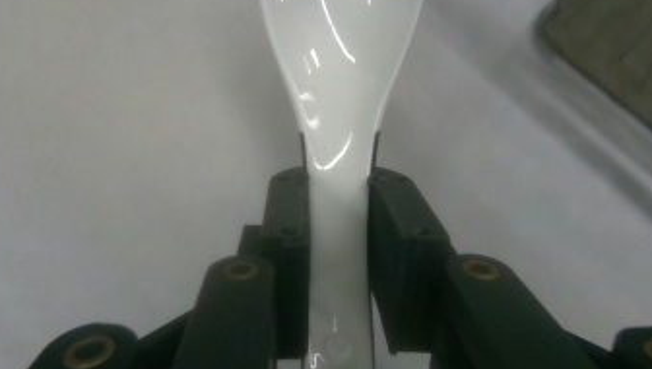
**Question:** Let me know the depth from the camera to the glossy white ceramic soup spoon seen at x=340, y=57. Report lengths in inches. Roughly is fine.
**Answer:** It's roughly 3 inches from the lens.

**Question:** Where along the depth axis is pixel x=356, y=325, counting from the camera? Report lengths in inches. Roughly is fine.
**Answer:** Roughly 3 inches.

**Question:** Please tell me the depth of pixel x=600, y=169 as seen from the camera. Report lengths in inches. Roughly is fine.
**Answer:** Approximately 6 inches.

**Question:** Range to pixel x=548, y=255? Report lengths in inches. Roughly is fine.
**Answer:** That's 6 inches.

